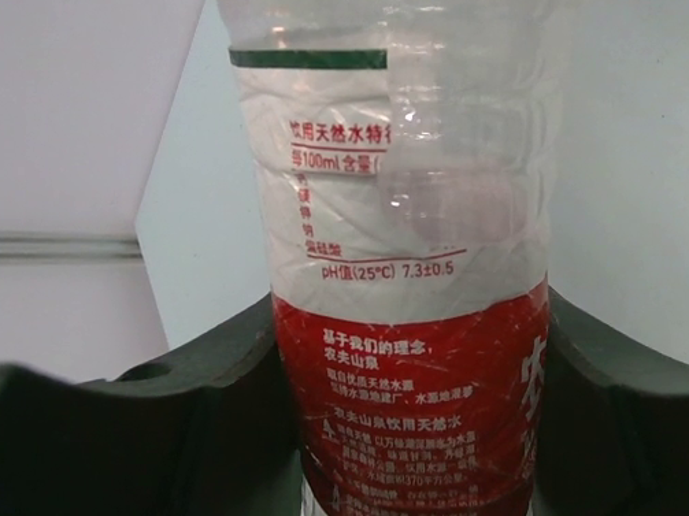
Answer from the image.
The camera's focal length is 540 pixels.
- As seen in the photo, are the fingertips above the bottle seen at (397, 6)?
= no
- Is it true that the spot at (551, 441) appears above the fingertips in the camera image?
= no
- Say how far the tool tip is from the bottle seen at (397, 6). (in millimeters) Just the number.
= 91
